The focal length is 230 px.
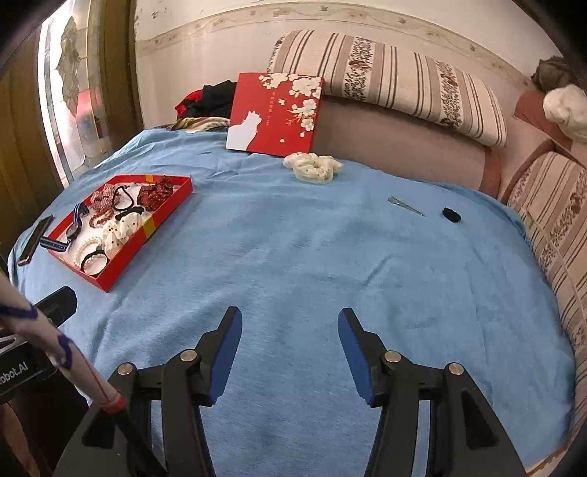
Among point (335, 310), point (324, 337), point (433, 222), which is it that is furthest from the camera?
point (433, 222)

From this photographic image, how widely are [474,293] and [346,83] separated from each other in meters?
0.554

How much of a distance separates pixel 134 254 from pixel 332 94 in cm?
60.0

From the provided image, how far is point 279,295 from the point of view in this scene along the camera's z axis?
0.855 feet

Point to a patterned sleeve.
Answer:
(33, 330)

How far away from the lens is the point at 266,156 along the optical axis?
0.542m

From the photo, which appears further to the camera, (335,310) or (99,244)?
(99,244)

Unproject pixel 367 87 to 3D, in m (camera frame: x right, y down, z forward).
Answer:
(0.199, -0.426, 0.438)

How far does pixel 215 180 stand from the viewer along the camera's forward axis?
1.439ft

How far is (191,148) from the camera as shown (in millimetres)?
573

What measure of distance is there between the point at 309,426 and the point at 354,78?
2.262 feet

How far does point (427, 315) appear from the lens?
24.4cm

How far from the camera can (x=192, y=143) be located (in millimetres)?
593

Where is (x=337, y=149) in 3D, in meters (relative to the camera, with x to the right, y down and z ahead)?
(0.135, -0.297, 0.586)

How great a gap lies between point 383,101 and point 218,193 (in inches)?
18.60

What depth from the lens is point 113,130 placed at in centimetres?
77.8

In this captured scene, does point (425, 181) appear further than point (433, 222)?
Yes

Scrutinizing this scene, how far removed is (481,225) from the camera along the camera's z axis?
391mm
